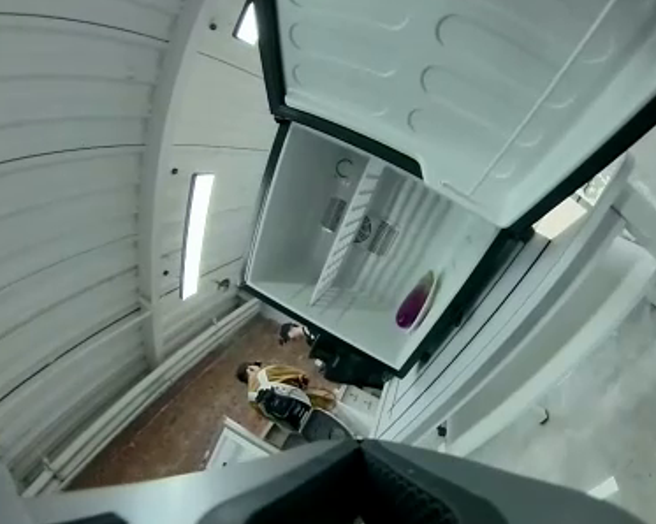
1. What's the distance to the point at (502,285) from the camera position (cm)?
around 39.1 centimetres
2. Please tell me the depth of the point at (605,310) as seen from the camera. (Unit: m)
around 0.323 metres
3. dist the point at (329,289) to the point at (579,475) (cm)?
around 109.4 centimetres
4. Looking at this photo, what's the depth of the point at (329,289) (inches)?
around 28.8 inches
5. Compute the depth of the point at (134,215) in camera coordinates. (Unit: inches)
around 78.7 inches
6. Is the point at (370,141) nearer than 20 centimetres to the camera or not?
no
